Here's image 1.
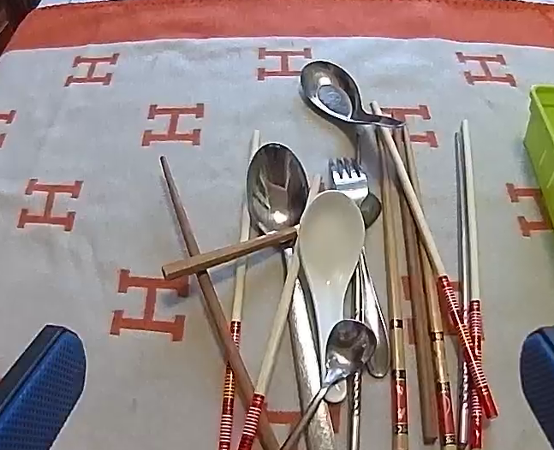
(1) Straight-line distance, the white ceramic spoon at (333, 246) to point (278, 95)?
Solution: approximately 14.8 cm
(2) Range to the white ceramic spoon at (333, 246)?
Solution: approximately 31.8 cm
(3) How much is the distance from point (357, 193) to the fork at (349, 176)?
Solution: approximately 1.7 cm
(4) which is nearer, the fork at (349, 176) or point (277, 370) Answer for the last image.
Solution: point (277, 370)
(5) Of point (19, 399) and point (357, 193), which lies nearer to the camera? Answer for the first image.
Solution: point (19, 399)
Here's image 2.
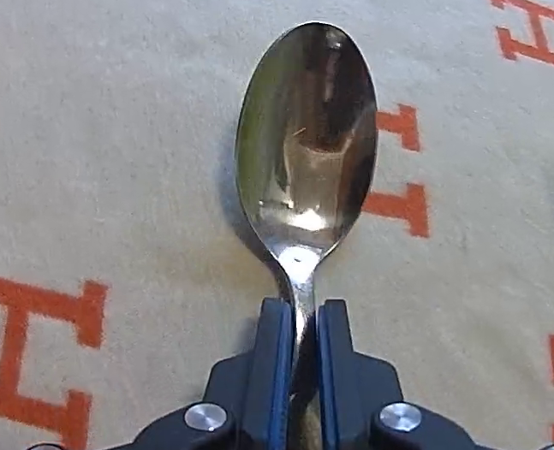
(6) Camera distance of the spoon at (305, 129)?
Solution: approximately 13.9 cm
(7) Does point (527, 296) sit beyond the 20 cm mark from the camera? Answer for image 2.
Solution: no
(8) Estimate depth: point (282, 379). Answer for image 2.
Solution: approximately 9.4 cm
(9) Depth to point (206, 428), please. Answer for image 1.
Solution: approximately 26.9 cm
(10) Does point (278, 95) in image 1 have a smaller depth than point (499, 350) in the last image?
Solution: no
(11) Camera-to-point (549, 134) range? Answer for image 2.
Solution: approximately 17.2 cm
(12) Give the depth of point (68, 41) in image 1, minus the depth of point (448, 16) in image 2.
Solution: 28.3 cm
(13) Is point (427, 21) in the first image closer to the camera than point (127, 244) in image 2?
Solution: no
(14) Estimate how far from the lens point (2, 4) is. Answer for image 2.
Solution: approximately 15.2 cm
